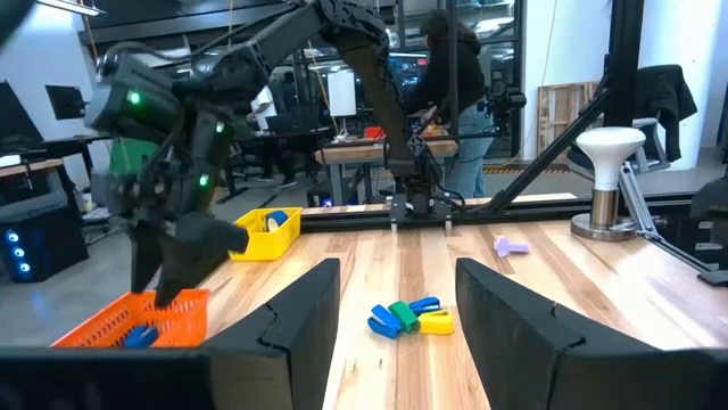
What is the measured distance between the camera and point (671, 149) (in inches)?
98.13

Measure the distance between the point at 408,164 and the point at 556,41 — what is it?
4.477 metres

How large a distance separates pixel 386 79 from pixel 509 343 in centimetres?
58.7

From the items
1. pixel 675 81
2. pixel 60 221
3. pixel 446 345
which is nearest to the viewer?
pixel 446 345

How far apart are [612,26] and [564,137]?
0.199 m

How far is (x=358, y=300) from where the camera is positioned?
0.499 metres

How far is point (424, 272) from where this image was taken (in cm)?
55.8

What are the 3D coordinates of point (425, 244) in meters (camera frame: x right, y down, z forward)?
(0.107, 0.064, 0.661)

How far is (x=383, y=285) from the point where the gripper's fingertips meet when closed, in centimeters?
43.5

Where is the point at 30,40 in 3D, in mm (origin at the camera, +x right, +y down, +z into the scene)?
(-3298, -1647, 3582)

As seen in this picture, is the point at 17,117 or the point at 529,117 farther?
the point at 529,117

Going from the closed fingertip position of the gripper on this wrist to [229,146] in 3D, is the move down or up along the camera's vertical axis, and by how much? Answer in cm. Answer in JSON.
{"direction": "up", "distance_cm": 8.6}

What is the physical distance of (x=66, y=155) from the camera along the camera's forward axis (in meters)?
3.458

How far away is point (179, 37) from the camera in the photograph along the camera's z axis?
15.120ft

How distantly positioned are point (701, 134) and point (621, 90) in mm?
3852

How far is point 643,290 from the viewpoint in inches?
17.86

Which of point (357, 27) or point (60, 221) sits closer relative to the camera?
point (357, 27)

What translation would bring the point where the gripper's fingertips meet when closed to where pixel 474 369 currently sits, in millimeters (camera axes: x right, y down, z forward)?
(95, 136, 244)

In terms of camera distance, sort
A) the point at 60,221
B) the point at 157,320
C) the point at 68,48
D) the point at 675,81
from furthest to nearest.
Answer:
1. the point at 68,48
2. the point at 60,221
3. the point at 675,81
4. the point at 157,320

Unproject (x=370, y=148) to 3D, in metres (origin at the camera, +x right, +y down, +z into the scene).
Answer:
(0.021, -0.329, 2.031)

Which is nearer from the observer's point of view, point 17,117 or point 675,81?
point 675,81

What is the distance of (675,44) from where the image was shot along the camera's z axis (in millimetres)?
3111

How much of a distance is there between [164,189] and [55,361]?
0.362m

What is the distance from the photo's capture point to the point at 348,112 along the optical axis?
2.246m

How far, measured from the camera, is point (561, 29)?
13.586ft

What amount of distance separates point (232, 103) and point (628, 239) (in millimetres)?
632

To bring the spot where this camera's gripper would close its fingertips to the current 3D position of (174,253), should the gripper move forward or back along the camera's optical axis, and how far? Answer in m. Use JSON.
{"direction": "forward", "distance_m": 0.245}
